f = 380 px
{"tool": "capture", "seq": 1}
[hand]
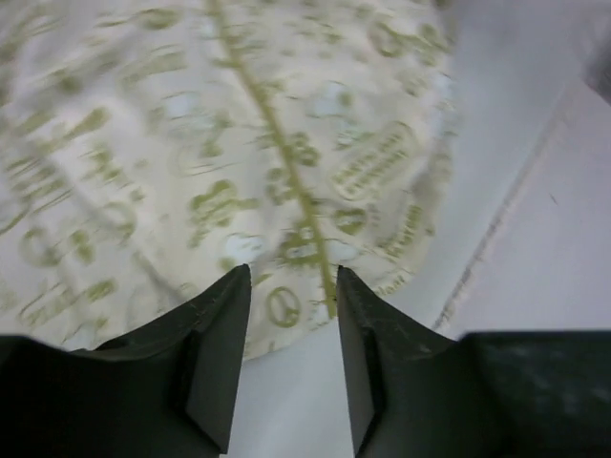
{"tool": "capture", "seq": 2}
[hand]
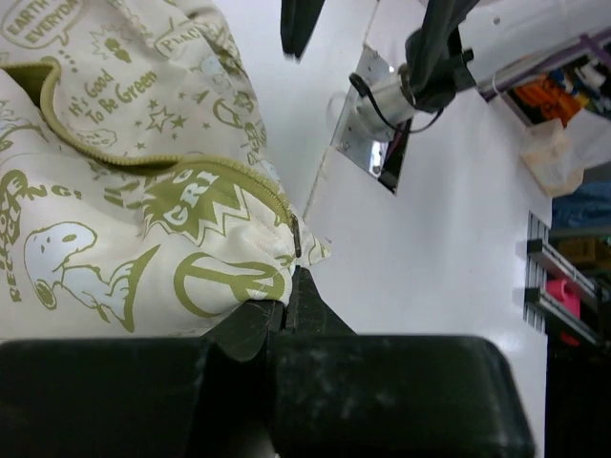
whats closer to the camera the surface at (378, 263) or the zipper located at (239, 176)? The zipper located at (239, 176).
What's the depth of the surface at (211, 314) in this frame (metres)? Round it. Approximately 0.11 m.
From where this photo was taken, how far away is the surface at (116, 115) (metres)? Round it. Approximately 0.27 m.
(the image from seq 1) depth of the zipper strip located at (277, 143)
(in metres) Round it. Approximately 0.29 m.
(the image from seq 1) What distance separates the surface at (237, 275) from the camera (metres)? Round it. Approximately 0.14 m.
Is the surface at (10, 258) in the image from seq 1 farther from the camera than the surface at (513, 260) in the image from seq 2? No.
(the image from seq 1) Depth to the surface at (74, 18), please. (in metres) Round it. Approximately 0.25 m.
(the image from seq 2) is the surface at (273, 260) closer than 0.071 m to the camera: No.
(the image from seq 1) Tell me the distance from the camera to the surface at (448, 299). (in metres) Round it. Approximately 0.35 m.
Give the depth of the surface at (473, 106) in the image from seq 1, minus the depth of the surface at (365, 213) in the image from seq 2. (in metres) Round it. -0.15 m.
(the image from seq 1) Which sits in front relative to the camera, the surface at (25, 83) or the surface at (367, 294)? The surface at (367, 294).
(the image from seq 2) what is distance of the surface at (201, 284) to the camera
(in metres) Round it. Approximately 0.11 m.
